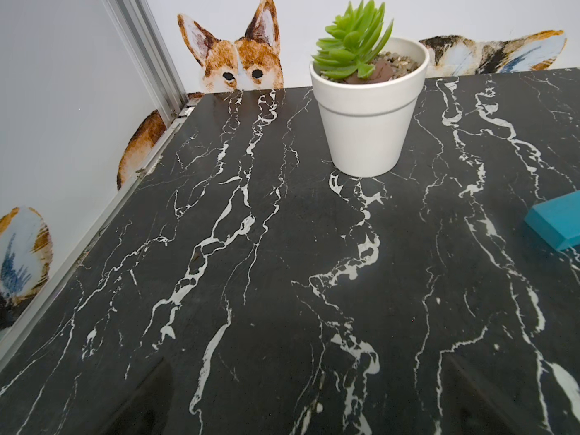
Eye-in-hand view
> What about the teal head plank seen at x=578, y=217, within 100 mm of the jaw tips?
No
